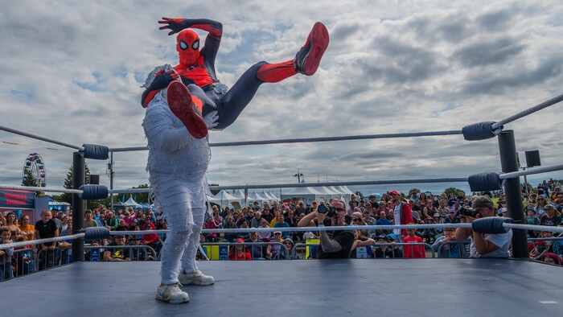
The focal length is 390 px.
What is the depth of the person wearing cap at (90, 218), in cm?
685.2
